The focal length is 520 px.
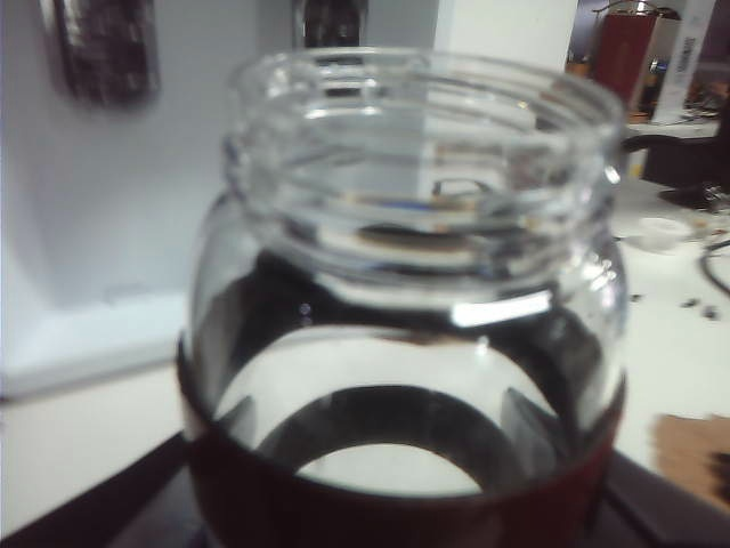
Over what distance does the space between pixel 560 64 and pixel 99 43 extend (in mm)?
564

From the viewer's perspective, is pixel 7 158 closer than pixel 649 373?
Yes

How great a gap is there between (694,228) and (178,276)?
0.488m

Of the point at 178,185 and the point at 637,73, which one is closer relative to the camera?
the point at 178,185

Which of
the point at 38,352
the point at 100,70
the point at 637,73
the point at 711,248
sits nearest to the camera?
the point at 100,70

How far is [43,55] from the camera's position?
0.198 m

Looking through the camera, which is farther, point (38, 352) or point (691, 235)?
point (691, 235)

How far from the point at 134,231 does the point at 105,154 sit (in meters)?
0.048

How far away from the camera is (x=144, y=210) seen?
0.910ft

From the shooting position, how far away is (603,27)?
1282mm

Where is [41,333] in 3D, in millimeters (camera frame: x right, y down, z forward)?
(-174, 30, 271)

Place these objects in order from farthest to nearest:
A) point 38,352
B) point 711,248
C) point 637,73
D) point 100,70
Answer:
1. point 637,73
2. point 711,248
3. point 38,352
4. point 100,70

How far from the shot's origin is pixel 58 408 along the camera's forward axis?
0.883 feet

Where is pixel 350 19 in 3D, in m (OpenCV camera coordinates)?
(-0.012, -0.124, 0.253)

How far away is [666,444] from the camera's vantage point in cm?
25.3

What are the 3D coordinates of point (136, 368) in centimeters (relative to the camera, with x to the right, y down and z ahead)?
(-13.0, 5.0, 28.3)

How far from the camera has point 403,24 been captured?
27.2 cm

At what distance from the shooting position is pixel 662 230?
48.6 cm

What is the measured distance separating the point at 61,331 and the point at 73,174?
0.090m

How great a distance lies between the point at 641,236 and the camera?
0.491 meters

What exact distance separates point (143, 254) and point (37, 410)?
95 mm

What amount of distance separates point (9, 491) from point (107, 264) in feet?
0.391

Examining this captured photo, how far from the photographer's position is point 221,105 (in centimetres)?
25.9
